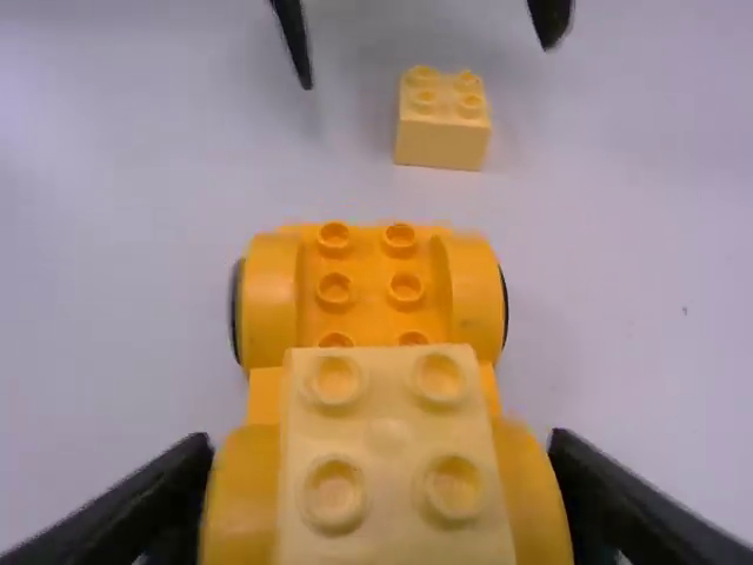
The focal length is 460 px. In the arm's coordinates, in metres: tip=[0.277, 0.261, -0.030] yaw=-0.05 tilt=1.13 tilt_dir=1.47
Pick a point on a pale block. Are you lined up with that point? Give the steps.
Pale block: at (394, 452)
Spot straight below the gripper: (381, 457)
Offset right in the image ≈ -0.002 m
Offset up in the image ≈ -0.009 m
Image right, in the arm's axes = (cos(yaw), sin(yaw)) = (cos(-0.05), sin(-0.05)) = (0.999, -0.050)
Image up, in the arm's axes = (-sin(yaw), cos(yaw)) = (0.050, 0.999)
Move = offset right * image right + offset up * image up = -0.002 * (0.999, -0.050) + (-0.009) * (0.050, 0.999) = (-0.002, -0.009) m
Target = tip + move = (0.277, 0.261) + (-0.002, -0.009) = (0.275, 0.252) m
Distance to move = sqrt((-0.002)^2 + (-0.009)^2) = 0.009 m
Lined up (within 0.02 m)? 0.009 < 0.02, so yes
